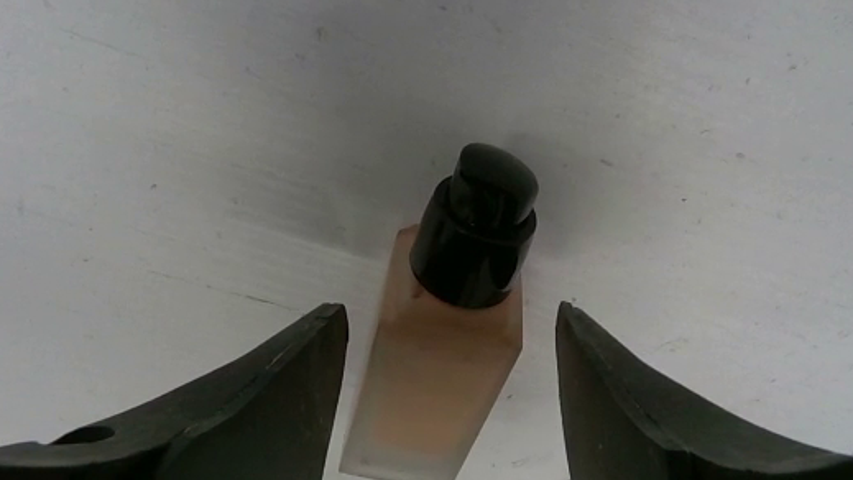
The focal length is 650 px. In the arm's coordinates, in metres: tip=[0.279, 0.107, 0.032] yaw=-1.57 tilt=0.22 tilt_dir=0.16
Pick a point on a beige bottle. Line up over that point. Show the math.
Beige bottle: at (444, 369)
Where the gripper would land: (449, 317)
Gap right in the picture ≈ 0.000 m
Gap up in the picture ≈ -0.004 m
Picture right, in the arm's axes = (cos(yaw), sin(yaw)) = (cos(-1.57), sin(-1.57)) = (0.001, -1.000)
Picture up, in the arm's axes = (-sin(yaw), cos(yaw)) = (1.000, 0.001)
Move = gap right × picture right + gap up × picture up = 0.000 × (0.001, -1.000) + (-0.004) × (1.000, 0.001) = (-0.004, 0.000) m
New position = tip + move = (0.279, 0.107) + (-0.004, 0.000) = (0.275, 0.107) m
Distance to move = √((-0.004)² + 0.000²) = 0.004 m
Already lined up (within 0.02 m)? 0.004 < 0.02, so yes
